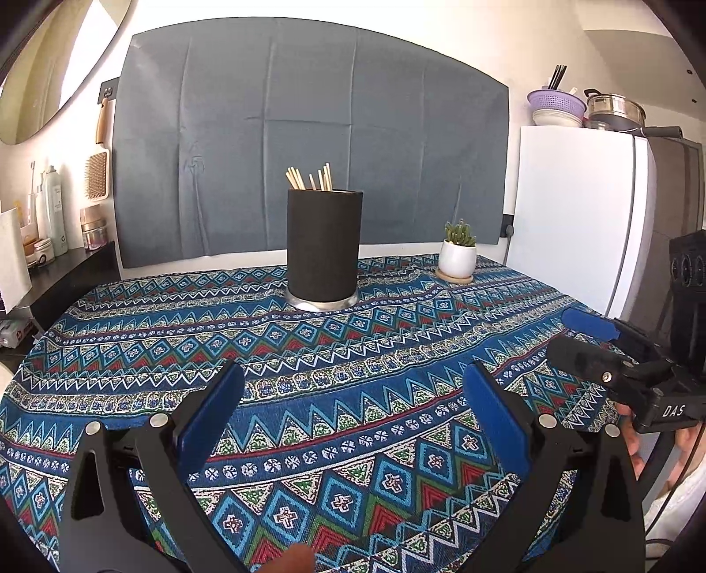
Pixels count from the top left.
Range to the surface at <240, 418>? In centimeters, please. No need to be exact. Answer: The depth is 19 centimeters.
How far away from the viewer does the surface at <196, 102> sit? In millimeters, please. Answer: Close to 421 millimeters.
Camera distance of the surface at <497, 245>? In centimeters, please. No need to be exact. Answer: Maybe 90 centimeters.
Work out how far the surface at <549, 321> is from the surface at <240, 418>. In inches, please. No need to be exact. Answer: Straight line: 18 inches.
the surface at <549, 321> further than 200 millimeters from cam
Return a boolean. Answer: true
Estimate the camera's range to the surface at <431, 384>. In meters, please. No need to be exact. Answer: Roughly 0.24 meters.
